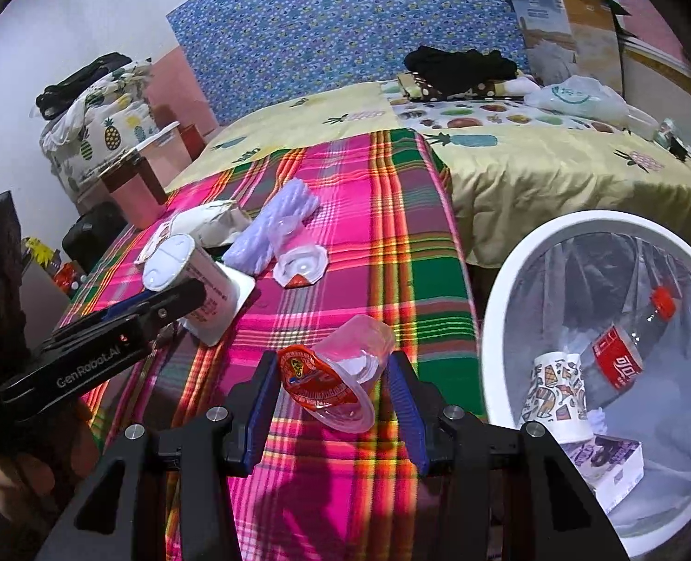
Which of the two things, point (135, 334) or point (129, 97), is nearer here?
point (135, 334)

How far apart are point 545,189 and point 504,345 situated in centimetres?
42.7

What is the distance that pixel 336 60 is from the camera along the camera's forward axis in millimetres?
1030

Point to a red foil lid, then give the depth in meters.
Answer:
(333, 380), 0.108 meters

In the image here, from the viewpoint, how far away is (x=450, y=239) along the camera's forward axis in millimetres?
210

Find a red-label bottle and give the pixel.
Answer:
(626, 352)

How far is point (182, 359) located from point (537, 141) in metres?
0.704

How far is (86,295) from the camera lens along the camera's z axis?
32.1 centimetres

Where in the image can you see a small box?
(612, 459)

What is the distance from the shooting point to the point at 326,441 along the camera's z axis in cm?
12.8

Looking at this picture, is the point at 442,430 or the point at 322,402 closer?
the point at 442,430

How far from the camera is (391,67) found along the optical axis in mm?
1029

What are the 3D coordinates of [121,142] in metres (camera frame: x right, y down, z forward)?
(-0.830, -0.532, 0.732)

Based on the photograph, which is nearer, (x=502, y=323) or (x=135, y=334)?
(x=135, y=334)

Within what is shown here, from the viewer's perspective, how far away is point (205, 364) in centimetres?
18.0

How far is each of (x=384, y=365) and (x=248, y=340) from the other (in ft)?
0.336

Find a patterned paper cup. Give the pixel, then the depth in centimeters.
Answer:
(559,398), 16.2 centimeters

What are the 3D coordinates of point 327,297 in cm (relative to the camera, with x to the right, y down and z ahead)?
(-1.2, 1.2, 19.7)

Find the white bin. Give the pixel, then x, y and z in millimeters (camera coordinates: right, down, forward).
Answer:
(496,315), at (85, 19, 144)

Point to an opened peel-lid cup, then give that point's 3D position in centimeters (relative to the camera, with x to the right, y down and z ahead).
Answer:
[301, 264], at (-3.5, -1.3, 22.5)

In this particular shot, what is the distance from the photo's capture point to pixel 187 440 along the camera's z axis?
0.191ft

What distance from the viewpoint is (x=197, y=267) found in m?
0.166

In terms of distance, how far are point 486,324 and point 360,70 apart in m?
1.352
